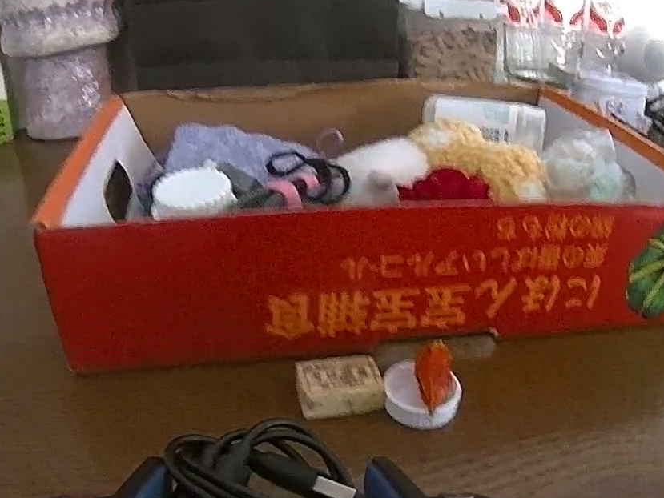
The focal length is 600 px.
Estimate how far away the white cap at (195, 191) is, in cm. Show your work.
Actual size ≈ 3.7 cm
Edges: (153, 197), (231, 187)
Size in pixels = √((231 - 153)² + (197 - 187)²) = 79 px
Distance from the camera = focal length · actual size / size in pixels = 600 · 3.7 / 79 = 28.1 cm
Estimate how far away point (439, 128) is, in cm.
34.1
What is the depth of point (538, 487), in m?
0.191
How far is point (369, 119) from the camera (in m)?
0.417
